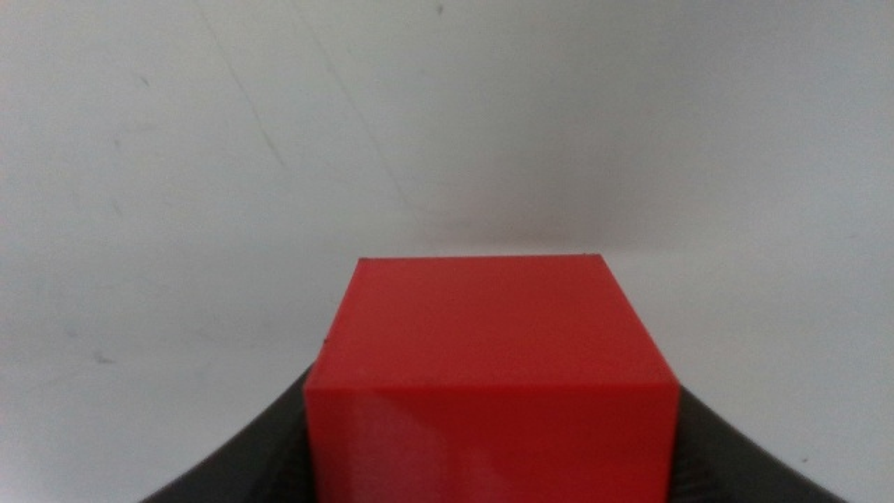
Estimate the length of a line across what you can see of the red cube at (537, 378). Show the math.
Actual size ≈ 5.4 cm
Endpoints: (309, 378), (673, 378)
Size in the image = 673 - 309 = 364 px
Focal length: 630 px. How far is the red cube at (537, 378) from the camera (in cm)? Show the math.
Distance from the camera = focal length × actual size / size in the image = 630 × 5.4 / 364 = 9.3 cm
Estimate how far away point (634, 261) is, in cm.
17.0
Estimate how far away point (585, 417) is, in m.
0.09
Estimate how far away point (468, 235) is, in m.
0.17
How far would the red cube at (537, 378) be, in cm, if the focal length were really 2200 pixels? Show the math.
Distance from the camera = focal length × actual size / size in the image = 2200 × 5.4 / 364 = 32.6 cm
